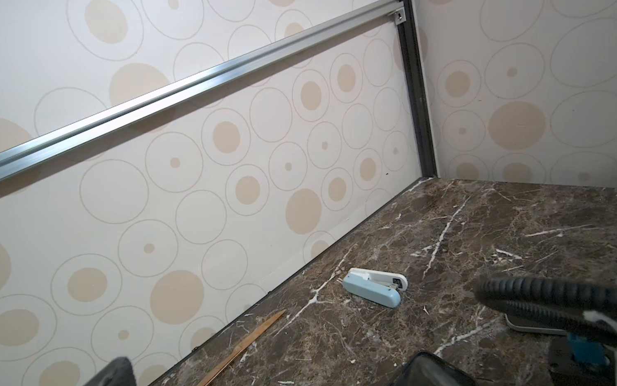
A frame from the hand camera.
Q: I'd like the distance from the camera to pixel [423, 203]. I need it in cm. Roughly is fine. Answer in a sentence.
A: The z-distance from the camera to pixel [423, 203] is 72 centimeters.
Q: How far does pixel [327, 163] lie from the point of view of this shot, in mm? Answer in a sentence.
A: Relative to the camera, pixel [327, 163] sits at a depth of 702 millimeters.
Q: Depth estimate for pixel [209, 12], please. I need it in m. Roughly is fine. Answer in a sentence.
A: Pixel [209, 12] has a depth from the camera of 0.51 meters.
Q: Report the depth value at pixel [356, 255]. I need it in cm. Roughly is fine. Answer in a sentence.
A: The camera sees pixel [356, 255] at a depth of 61 centimeters.
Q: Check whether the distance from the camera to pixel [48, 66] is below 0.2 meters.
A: no
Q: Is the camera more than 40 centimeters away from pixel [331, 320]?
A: yes
